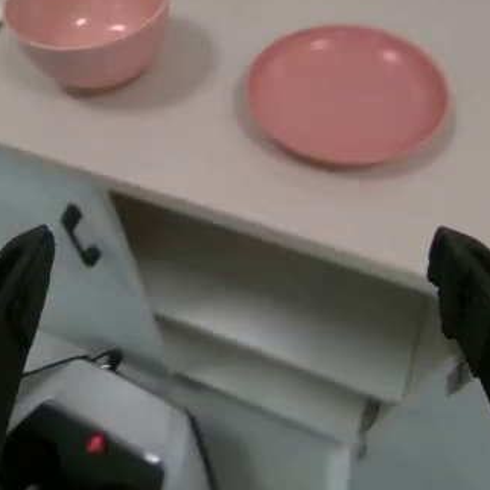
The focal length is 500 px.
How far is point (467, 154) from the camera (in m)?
0.401
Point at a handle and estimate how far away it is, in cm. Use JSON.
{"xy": [89, 253], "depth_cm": 57.6}
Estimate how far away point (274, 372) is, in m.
0.963
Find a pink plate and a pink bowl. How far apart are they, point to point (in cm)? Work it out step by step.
Pink plate: pixel (346, 85), depth ≈ 45.1 cm
Pink bowl: pixel (85, 25), depth ≈ 49.2 cm
Gap in the image plane ≈ 25.8 cm
Depth gap = 49.2 - 45.1 = 4.1 cm
Distance = √(gap in the image plane² + depth gap²) = √(25.8² + 4.1²) = 26.1 cm
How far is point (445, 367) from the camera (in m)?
0.480
